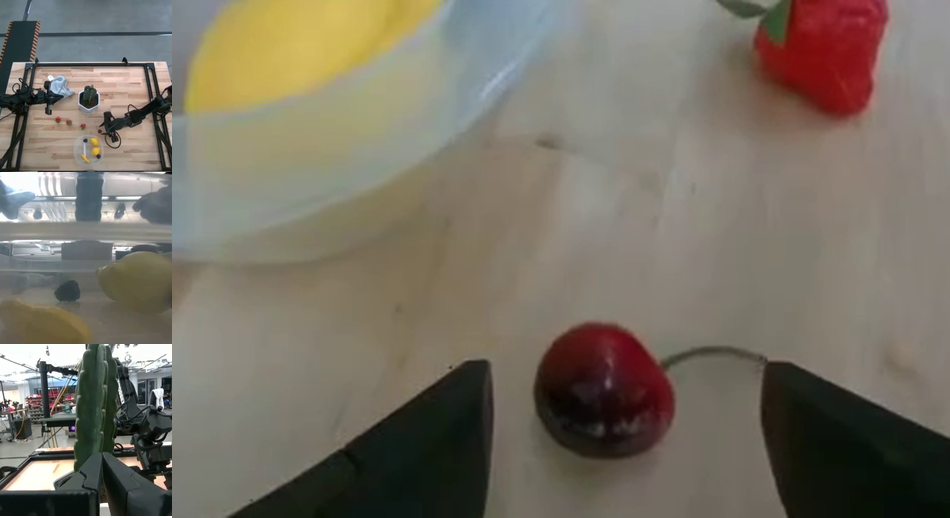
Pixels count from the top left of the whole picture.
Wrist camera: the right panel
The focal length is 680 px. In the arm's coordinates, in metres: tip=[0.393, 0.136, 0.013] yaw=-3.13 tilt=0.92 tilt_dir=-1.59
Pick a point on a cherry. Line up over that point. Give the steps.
Cherry: pixel (602, 388)
Going straight down, the gripper lands at: (642, 409)
Error right in the picture: about -0.007 m
Error up in the picture: about 0.003 m
Picture right, in the arm's axes = (cos(yaw), sin(yaw)) = (cos(-3.13), sin(-3.13)) = (-1.000, -0.012)
Picture up, in the arm's axes = (-sin(yaw), cos(yaw)) = (0.012, -1.000)
Move = error right * picture right + error up * picture up = -0.007 * (-1.000, -0.012) + 0.003 * (0.012, -1.000) = (0.007, -0.003) m
Target = tip + move = (0.393, 0.136) + (0.007, -0.003) = (0.400, 0.133) m
Distance to move = sqrt(0.007^2 + (-0.003)^2) = 0.008 m
Lined up before the move (within 0.02 m)? 0.008 < 0.02, so yes
